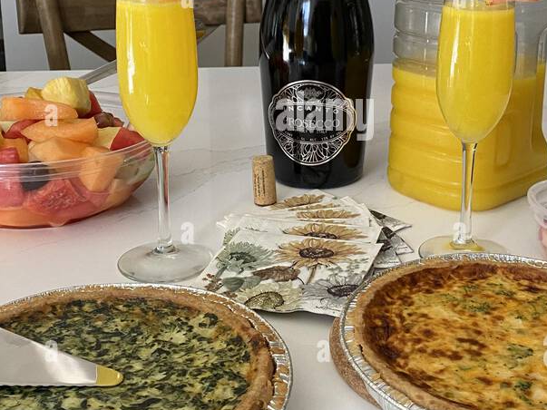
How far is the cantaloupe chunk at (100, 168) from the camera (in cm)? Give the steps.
Edges: (80, 165), (121, 165)
Real span: about 4.5 cm
Span in the image = 121 - 80 = 41 px
Focal length: about 910 px
Distance = focal length * real span / span in the image = 910 * 4.5 / 41 = 99.9 cm
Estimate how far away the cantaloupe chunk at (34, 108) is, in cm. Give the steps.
Edges: (0, 111), (76, 111)
Real span: about 8.5 cm
Span in the image = 76 - 0 = 76 px
Distance = focal length * real span / span in the image = 910 * 8.5 / 76 = 101.8 cm
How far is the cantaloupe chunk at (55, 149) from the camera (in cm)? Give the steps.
Edges: (28, 147), (88, 147)
Real span: about 6.4 cm
Span in the image = 88 - 28 = 60 px
Distance = focal length * real span / span in the image = 910 * 6.4 / 60 = 97.1 cm
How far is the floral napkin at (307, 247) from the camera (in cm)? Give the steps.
Edges: (220, 243), (414, 255)
Real span: about 19.8 cm
Span in the image = sqrt((414 - 220)^2 + (255 - 243)^2) = 194 px
Distance = focal length * real span / span in the image = 910 * 19.8 / 194 = 92.9 cm
